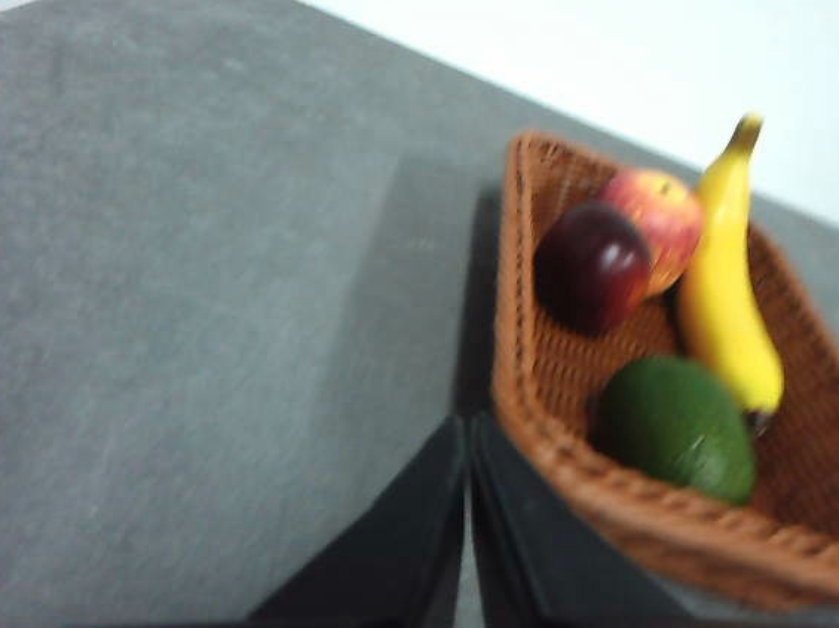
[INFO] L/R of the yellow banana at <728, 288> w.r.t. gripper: right
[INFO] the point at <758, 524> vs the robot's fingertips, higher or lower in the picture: lower
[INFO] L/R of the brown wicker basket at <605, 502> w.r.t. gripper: right
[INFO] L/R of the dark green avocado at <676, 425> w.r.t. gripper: right
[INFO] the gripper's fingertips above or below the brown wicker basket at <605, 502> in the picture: above
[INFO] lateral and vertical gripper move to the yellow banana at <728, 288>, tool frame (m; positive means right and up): 0.147, -0.072
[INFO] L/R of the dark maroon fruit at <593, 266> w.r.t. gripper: right
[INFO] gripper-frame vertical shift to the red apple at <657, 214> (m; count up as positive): -0.033
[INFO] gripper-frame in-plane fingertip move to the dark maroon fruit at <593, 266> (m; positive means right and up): 0.062, -0.046
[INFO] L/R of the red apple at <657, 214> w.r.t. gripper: right
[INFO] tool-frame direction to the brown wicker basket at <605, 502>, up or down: down
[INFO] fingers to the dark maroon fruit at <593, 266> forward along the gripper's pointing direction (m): 0.218
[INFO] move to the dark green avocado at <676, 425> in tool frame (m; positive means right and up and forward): 0.079, -0.075, 0.118
